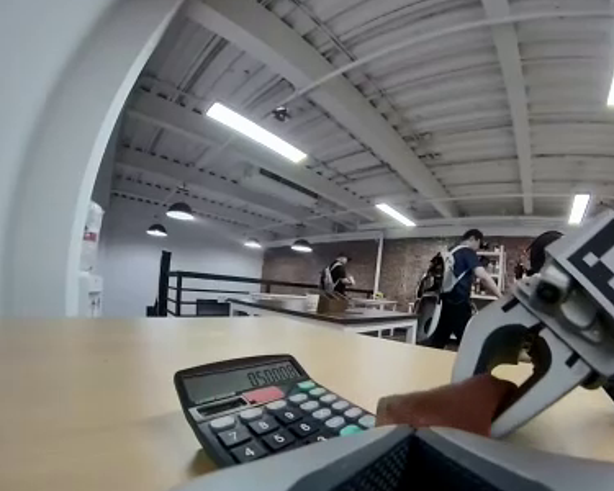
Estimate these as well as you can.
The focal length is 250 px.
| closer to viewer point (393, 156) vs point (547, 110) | point (547, 110) |
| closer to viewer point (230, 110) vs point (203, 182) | point (230, 110) |
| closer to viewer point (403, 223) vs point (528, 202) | point (528, 202) |
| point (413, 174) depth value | 3.58 meters |
